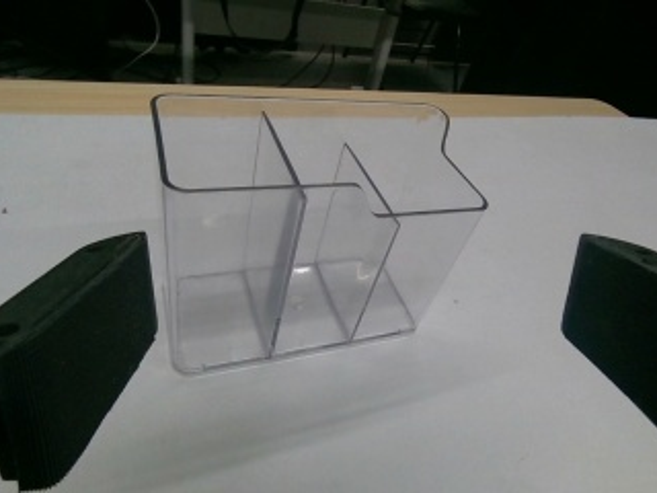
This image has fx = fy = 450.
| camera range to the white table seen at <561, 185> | 39.5 centimeters |
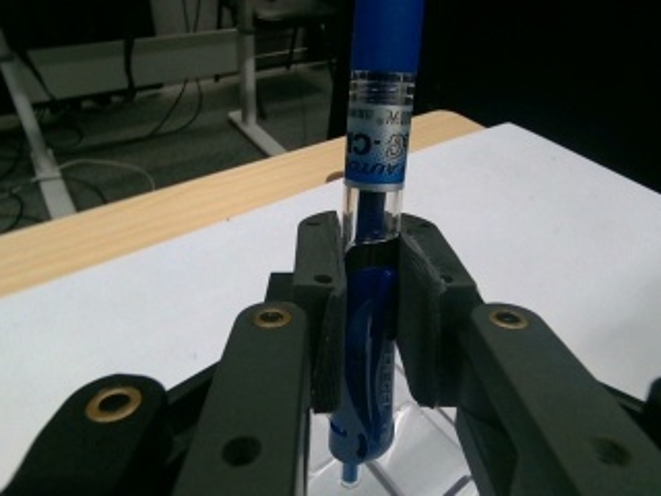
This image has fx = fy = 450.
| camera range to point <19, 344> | 26.5 centimeters |
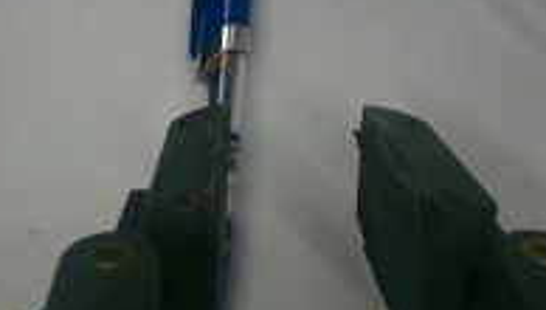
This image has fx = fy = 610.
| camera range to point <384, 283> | 9.3 centimeters |
